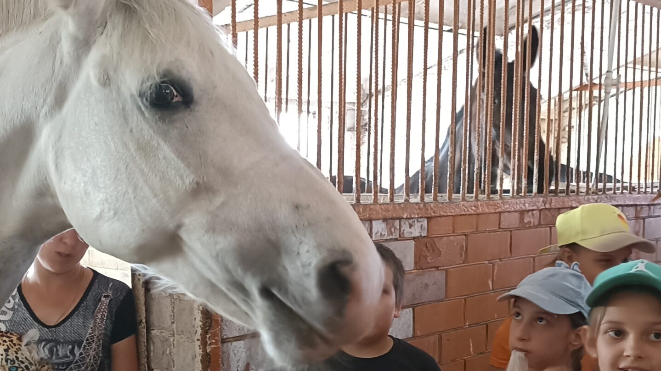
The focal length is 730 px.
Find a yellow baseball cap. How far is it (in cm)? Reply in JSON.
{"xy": [596, 229], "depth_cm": 192.1}
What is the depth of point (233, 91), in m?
0.90
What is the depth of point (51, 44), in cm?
92.2
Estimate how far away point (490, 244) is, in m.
2.01
